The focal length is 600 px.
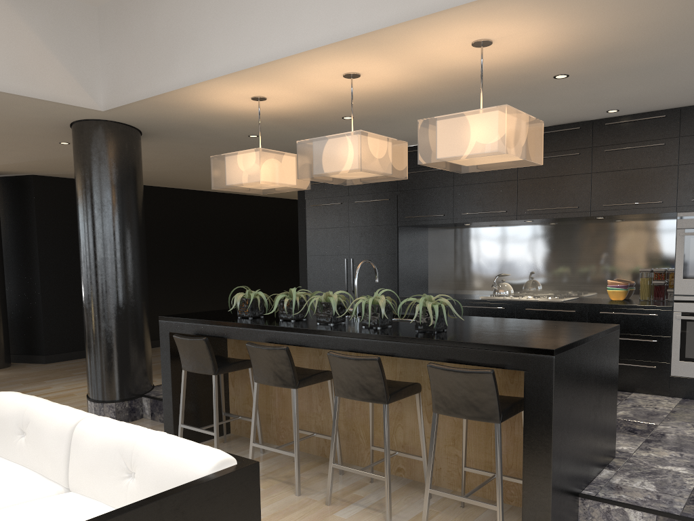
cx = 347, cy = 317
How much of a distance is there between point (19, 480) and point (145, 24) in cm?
342

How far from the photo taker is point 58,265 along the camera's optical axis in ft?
29.1

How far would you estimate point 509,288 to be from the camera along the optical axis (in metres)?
6.40

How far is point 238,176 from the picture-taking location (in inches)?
175

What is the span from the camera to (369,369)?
335cm

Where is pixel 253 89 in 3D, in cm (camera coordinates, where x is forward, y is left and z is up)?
(437, 68, 167)

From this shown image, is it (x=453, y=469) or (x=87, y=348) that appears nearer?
(x=453, y=469)

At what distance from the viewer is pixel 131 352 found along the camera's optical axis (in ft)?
18.3

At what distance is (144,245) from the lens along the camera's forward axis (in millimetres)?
5816

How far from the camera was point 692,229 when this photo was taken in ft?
16.7

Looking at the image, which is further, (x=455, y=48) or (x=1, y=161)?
(x=1, y=161)

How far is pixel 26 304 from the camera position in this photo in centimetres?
879

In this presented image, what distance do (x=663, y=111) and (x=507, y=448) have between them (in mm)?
3473

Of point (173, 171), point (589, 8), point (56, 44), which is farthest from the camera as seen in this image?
point (173, 171)

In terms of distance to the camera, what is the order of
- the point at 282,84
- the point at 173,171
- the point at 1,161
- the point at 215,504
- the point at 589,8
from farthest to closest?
1. the point at 173,171
2. the point at 1,161
3. the point at 282,84
4. the point at 589,8
5. the point at 215,504

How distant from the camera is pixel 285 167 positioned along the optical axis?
4497mm

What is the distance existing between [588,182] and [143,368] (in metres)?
4.57

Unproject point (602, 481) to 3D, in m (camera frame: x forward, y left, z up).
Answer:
(3.39, -1.45, -0.93)

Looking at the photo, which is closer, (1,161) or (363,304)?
(363,304)

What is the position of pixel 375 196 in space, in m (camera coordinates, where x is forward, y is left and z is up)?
(7.09, -0.34, 1.44)

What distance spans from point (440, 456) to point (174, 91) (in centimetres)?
321

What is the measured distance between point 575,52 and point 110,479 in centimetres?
352

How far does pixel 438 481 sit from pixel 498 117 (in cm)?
228
